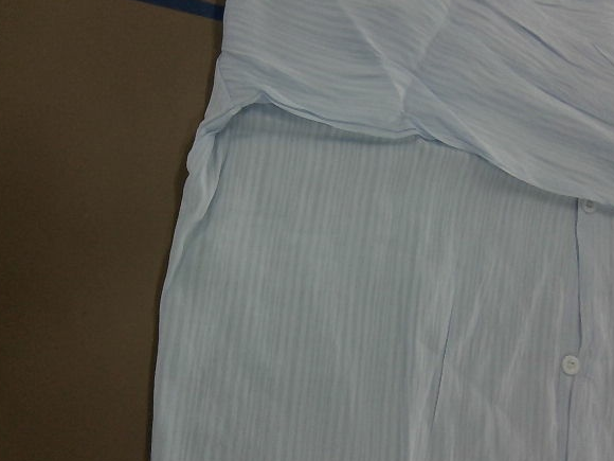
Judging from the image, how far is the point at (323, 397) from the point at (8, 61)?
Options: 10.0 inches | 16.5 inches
10.0 inches
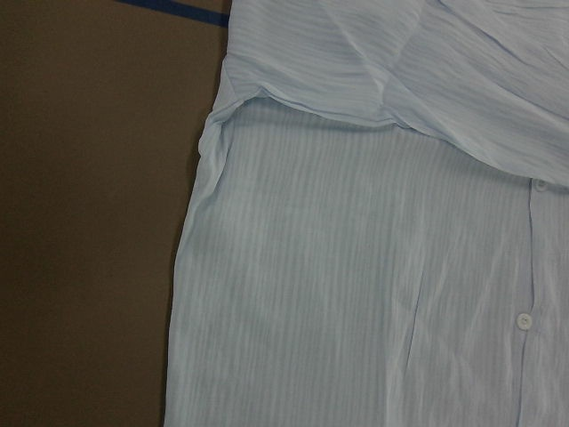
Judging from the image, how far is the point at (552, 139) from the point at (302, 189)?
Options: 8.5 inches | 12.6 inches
8.5 inches
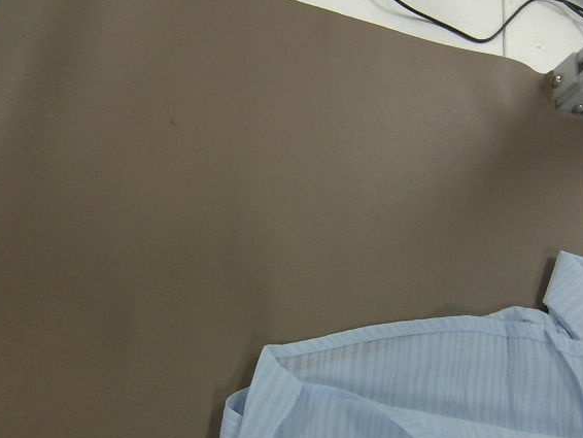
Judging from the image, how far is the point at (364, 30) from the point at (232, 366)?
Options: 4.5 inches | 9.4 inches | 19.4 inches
9.4 inches
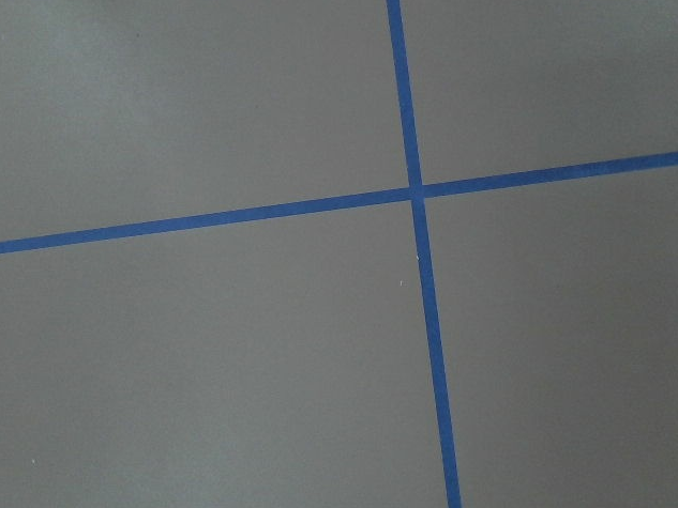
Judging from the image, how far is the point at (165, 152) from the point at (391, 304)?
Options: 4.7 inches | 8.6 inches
8.6 inches
